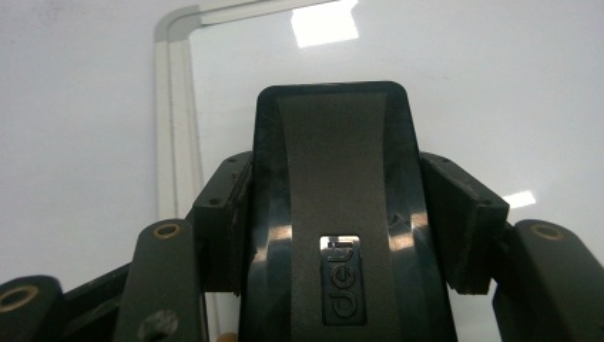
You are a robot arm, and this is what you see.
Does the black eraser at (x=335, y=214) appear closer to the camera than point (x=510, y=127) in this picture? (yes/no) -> Yes.
